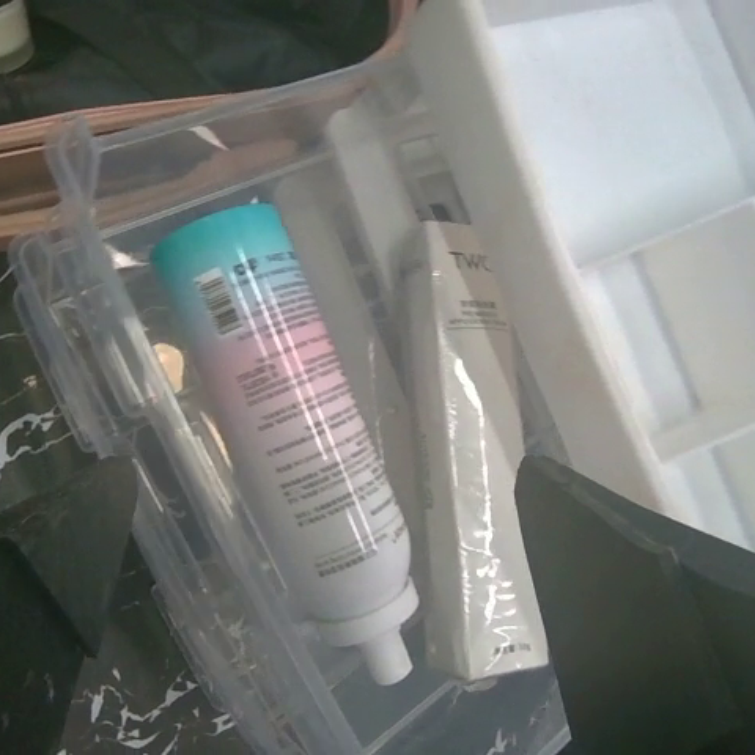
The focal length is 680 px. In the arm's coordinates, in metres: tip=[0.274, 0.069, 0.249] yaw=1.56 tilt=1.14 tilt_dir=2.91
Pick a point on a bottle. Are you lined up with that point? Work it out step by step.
Bottle: pixel (305, 460)
Spot straight below the gripper: (239, 489)
Offset right in the picture ≈ 0.017 m
Offset up in the picture ≈ 0.008 m
Picture right, in the arm's axes = (cos(yaw), sin(yaw)) = (cos(1.56), sin(1.56)) = (0.011, 1.000)
Picture up, in the arm's axes = (-sin(yaw), cos(yaw)) = (-1.000, 0.011)
Move = offset right × picture right + offset up × picture up = 0.017 × (0.011, 1.000) + 0.008 × (-1.000, 0.011) = (-0.008, 0.017) m
Goal = tip + move = (0.274, 0.069) + (-0.008, 0.017) = (0.266, 0.086) m
Distance to move = √((-0.008)² + 0.017²) = 0.019 m
Lined up (within 0.02 m)? 0.019 < 0.02, so yes
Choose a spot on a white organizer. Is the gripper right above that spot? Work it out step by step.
White organizer: pixel (722, 156)
Spot straight below the gripper: (239, 489)
Offset right in the picture ≈ 0.185 m
Offset up in the picture ≈ 0.132 m
Picture right, in the arm's axes = (cos(yaw), sin(yaw)) = (cos(1.56), sin(1.56)) = (0.011, 1.000)
Picture up, in the arm's axes = (-sin(yaw), cos(yaw)) = (-1.000, 0.011)
Move = offset right × picture right + offset up × picture up = 0.185 × (0.011, 1.000) + 0.132 × (-1.000, 0.011) = (-0.130, 0.186) m
Goal = tip + move = (0.274, 0.069) + (-0.130, 0.186) = (0.144, 0.255) m
Distance to move = √((-0.130)² + 0.186²) = 0.227 m
Lined up (within 0.02 m)? 0.227 ≥ 0.02, so no
